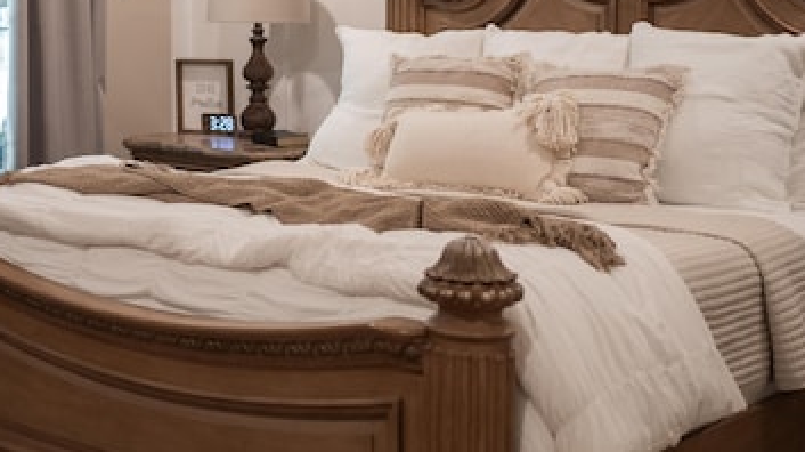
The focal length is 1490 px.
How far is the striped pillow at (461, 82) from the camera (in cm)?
411.7
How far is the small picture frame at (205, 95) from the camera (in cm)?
576.2
